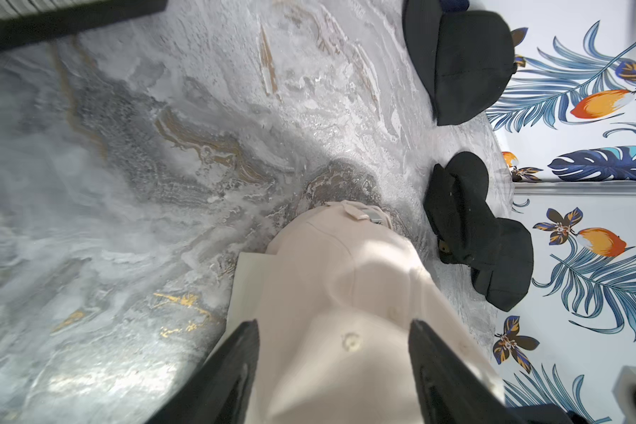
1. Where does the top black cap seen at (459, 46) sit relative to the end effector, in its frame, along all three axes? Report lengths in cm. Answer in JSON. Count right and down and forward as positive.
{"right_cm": 18.3, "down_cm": -12.0, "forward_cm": 34.4}
